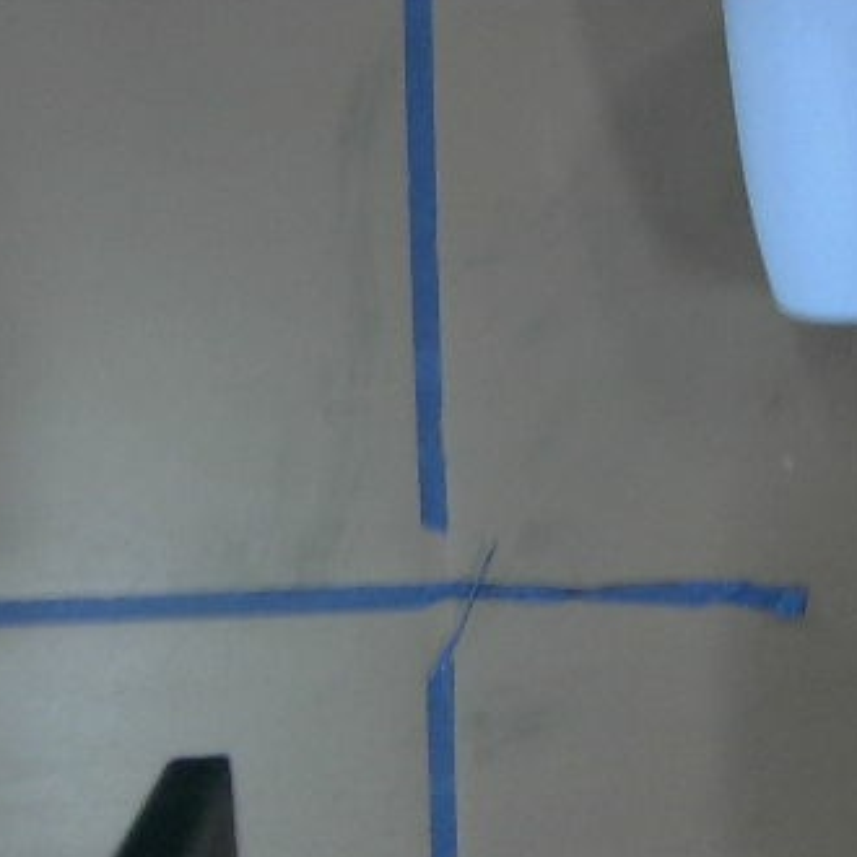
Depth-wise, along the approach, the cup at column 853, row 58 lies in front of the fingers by 8.4 in.
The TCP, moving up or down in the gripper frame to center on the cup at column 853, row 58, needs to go 4.7 in up.
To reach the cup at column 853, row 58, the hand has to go right.
